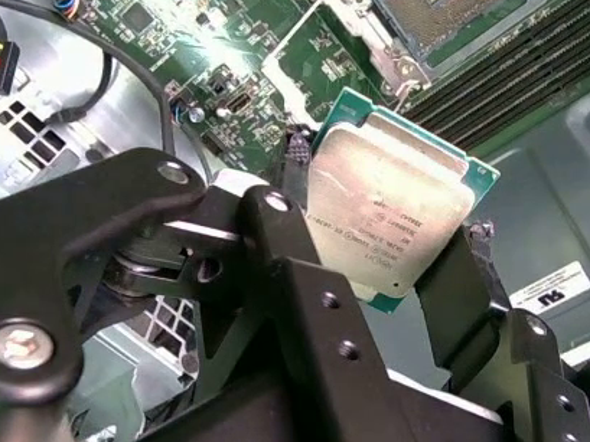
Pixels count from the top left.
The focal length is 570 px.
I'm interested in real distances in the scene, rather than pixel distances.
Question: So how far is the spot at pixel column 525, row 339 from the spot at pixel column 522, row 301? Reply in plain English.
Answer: The segment joining the spot at pixel column 525, row 339 and the spot at pixel column 522, row 301 has a length of 11.0 cm.

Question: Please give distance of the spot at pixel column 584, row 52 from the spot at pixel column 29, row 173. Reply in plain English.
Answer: Going straight from the spot at pixel column 584, row 52 to the spot at pixel column 29, row 173 covers 27.5 cm.

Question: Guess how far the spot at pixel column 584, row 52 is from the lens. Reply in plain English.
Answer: Measured from the camera, the spot at pixel column 584, row 52 is 26.4 cm away.

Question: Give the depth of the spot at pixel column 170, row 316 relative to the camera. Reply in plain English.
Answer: The camera sees the spot at pixel column 170, row 316 at a depth of 31.3 cm.

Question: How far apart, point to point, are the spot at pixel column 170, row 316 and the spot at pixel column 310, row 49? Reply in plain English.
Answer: The segment joining the spot at pixel column 170, row 316 and the spot at pixel column 310, row 49 has a length of 15.8 cm.

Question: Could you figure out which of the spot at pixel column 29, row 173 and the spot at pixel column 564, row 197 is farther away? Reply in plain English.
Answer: Looking at the spot at pixel column 29, row 173 and the spot at pixel column 564, row 197, the one further back is the spot at pixel column 29, row 173.

